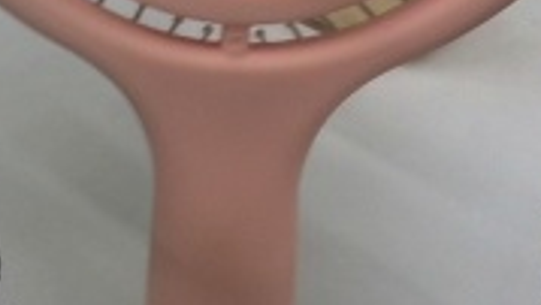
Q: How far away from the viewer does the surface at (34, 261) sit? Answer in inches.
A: 7.6
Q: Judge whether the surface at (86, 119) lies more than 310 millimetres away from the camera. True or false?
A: false
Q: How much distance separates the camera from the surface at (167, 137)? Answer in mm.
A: 78
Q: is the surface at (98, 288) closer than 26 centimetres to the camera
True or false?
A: true
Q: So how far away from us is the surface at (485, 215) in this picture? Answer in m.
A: 0.225
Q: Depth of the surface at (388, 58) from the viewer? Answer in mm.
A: 75
